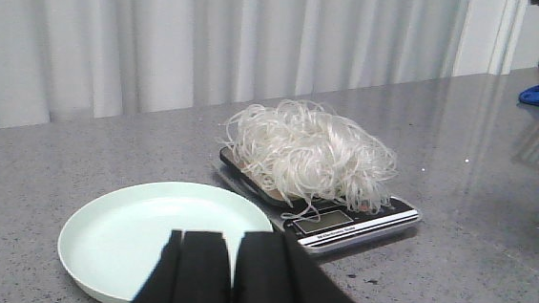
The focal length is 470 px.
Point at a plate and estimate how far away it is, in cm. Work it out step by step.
Position in the image: (112, 242)
Edge pixels: (63, 265), (259, 209)
Span in pixels = √((259 − 63)² + (265 − 209)²) = 204 px
Real span ≈ 18.2 cm
Distance = focal length × real span / span in pixels = 470 × 18.2 / 204 = 41.9 cm
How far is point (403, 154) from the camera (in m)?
0.661
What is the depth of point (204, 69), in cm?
83.4
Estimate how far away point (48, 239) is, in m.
0.433
